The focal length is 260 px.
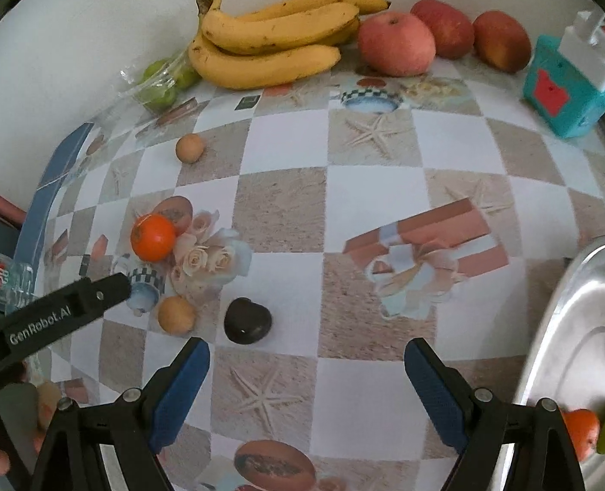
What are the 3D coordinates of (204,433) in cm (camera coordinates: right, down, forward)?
(-6.7, 12.3, 13.3)

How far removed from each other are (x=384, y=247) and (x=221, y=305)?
0.109 m

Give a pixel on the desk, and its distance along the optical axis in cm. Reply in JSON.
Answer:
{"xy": [349, 213], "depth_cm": 16.2}

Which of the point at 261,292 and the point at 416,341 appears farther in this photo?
the point at 261,292

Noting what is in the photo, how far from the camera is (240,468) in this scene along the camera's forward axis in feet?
0.394

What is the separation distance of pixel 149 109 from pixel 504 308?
417 mm

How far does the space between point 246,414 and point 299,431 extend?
0.035 metres

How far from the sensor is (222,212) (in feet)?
0.613

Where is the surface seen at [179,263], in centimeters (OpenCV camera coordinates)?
(-9.3, 1.2, 18.3)

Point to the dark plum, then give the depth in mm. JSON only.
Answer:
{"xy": [248, 320], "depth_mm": 137}

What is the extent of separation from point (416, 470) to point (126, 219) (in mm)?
310

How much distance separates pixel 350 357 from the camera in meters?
0.134

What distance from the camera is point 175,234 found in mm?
185

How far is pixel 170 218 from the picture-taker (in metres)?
0.199

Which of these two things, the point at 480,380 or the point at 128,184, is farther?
the point at 128,184

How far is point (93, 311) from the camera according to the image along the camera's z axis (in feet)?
0.285

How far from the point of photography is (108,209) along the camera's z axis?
23.1 cm

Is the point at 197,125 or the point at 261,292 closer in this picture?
the point at 261,292

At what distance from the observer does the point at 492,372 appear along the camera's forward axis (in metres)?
0.109
